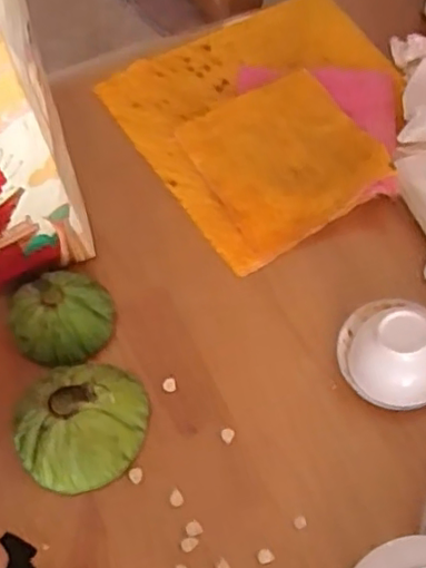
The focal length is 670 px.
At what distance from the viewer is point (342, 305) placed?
591 millimetres

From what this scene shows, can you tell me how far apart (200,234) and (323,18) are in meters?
0.295

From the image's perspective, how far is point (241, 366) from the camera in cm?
57.1

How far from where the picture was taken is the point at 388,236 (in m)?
0.615

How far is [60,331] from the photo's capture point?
0.563 meters

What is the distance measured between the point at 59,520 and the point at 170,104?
0.425m

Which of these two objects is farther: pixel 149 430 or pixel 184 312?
pixel 184 312

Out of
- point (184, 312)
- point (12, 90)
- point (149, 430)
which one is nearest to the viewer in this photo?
point (12, 90)

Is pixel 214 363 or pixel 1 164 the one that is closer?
pixel 1 164

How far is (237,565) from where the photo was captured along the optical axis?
19.27 inches

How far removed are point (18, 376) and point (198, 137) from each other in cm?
28.7

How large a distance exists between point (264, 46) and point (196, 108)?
0.389 ft

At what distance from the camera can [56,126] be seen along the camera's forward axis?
54.1 centimetres

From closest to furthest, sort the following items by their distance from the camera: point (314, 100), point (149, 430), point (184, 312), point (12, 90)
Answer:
point (12, 90) < point (149, 430) < point (184, 312) < point (314, 100)

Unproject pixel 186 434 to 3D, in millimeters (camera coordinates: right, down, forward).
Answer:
(-22, 125, 544)

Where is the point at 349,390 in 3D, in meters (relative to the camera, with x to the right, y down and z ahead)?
(0.117, 0.091, 0.558)

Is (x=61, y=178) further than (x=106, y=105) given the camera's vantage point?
No

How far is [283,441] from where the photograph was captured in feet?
1.767

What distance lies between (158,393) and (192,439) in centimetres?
5.0

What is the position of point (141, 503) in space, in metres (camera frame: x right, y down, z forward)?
(-0.056, 0.174, 0.519)

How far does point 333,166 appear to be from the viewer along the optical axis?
2.090 feet

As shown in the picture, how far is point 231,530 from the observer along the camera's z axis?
50.3 cm
